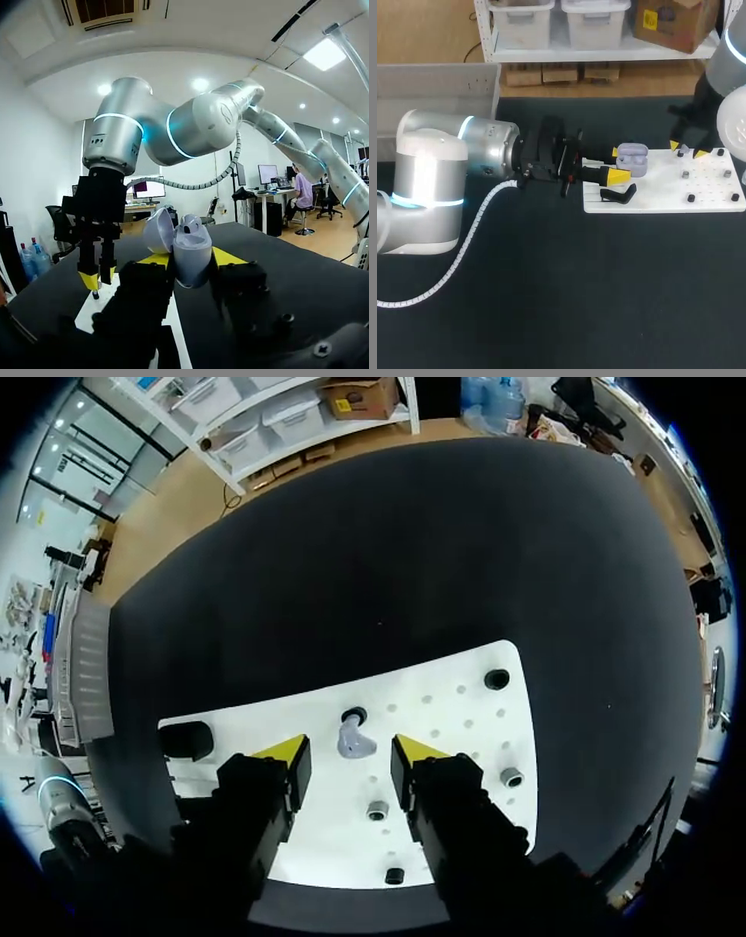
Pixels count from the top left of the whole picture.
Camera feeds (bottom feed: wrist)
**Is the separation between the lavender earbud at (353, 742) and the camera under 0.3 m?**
Yes.

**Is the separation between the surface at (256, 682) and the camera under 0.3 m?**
Yes.

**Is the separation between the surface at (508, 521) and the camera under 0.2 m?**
Yes.

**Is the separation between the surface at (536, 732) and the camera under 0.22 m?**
Yes.

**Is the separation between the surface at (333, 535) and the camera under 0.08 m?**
No.

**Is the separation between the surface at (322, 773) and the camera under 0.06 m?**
No.

